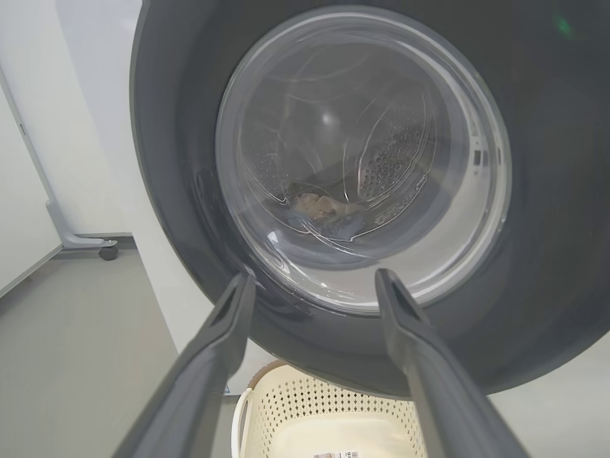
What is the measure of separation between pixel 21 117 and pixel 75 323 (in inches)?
26.15

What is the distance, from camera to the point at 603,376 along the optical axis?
60.1cm

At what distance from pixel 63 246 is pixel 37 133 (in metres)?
0.399

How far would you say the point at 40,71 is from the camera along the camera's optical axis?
88.3 cm

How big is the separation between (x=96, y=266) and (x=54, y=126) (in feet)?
1.546

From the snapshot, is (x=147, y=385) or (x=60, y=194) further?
(x=60, y=194)

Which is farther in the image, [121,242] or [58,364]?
[121,242]

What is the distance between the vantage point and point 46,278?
1043 mm

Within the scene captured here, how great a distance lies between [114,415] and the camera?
1.932 feet

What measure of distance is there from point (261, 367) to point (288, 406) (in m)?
0.110

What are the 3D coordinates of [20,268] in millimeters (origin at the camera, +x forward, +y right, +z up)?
(924, -871, -119)

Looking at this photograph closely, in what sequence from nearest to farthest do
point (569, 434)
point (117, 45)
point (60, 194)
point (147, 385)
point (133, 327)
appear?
point (117, 45), point (569, 434), point (147, 385), point (133, 327), point (60, 194)

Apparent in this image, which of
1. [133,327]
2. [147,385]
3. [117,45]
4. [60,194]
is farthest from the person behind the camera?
[60,194]

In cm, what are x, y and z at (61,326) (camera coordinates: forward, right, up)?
(81.9, -66.1, -26.5)

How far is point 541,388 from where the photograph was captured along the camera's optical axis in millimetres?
591

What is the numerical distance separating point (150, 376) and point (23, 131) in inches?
34.89

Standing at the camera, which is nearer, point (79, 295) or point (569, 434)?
point (569, 434)

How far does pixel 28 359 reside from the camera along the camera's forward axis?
2.354 ft

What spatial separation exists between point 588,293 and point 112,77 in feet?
1.651

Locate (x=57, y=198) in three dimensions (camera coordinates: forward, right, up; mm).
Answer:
(1070, -859, 108)

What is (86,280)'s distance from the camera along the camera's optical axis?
1015mm

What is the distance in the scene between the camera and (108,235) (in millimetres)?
1137

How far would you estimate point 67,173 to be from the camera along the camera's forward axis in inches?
40.47
